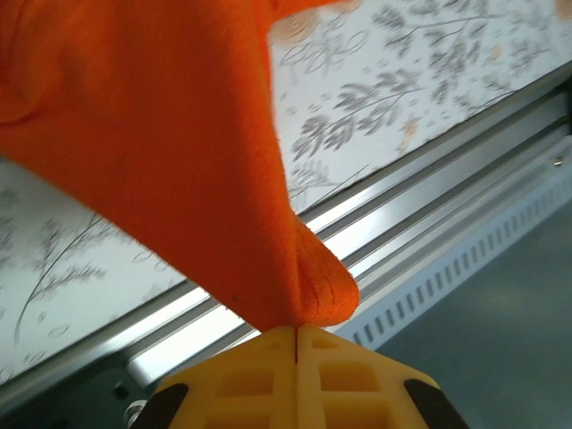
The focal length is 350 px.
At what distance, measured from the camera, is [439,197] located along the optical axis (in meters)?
0.27

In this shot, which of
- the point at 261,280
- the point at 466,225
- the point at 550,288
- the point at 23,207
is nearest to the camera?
the point at 261,280

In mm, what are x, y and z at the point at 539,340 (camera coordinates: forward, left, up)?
(327, -237, -119)

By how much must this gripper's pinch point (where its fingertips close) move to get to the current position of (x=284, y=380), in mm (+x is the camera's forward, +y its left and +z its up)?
(-30, 3, 4)

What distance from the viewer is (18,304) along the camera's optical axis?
0.17 metres

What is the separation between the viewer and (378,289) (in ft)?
0.86

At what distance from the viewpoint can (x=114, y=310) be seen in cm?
18.7

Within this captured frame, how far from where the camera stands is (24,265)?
16.5cm

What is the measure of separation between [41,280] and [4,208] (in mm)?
38

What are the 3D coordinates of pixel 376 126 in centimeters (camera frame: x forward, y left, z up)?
(23.3, -5.9, 5.9)

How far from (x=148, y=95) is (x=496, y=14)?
26.0 cm

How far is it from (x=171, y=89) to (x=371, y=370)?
0.432ft

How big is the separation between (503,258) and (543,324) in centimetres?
8.6

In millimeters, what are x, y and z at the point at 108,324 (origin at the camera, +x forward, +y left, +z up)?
(188, 98, -60)

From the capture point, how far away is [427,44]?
23.7 cm

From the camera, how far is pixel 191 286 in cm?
20.2

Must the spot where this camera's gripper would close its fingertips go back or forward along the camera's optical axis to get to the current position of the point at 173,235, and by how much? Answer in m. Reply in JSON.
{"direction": "forward", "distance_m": 0.063}

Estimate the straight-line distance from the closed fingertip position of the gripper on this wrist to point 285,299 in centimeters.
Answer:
1.5

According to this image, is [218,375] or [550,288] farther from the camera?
[550,288]

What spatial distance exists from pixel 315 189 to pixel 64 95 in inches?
5.54

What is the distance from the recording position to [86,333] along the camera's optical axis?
0.600ft

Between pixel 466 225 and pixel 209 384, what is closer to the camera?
pixel 209 384

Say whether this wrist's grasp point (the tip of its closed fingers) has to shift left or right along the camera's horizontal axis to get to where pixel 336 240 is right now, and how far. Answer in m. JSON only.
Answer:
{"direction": "right", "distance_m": 0.031}

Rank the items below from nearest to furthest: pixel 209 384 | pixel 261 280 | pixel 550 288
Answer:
pixel 209 384
pixel 261 280
pixel 550 288

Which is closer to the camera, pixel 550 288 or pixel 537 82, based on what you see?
pixel 537 82

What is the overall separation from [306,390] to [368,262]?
0.661 feet

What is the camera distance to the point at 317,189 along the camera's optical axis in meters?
0.22
